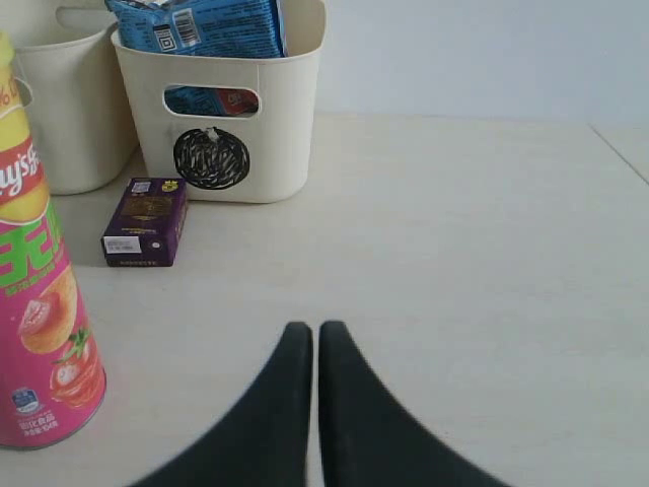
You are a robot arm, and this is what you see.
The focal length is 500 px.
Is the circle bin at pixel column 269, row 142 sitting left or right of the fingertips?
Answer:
left
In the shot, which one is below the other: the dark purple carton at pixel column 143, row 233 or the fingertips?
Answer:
the fingertips
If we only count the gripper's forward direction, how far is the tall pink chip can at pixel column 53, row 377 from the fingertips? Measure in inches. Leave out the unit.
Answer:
4.3
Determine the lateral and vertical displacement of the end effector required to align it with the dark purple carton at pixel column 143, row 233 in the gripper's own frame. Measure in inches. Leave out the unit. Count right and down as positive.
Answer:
(-5.3, 2.8)
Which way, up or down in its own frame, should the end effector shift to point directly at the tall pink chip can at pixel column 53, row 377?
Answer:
down
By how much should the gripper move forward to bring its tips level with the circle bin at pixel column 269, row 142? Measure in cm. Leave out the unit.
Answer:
32.7
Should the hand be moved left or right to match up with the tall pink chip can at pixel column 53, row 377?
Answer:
left
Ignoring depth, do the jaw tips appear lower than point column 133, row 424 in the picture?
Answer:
no
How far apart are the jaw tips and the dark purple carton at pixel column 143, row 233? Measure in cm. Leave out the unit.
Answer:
29.8
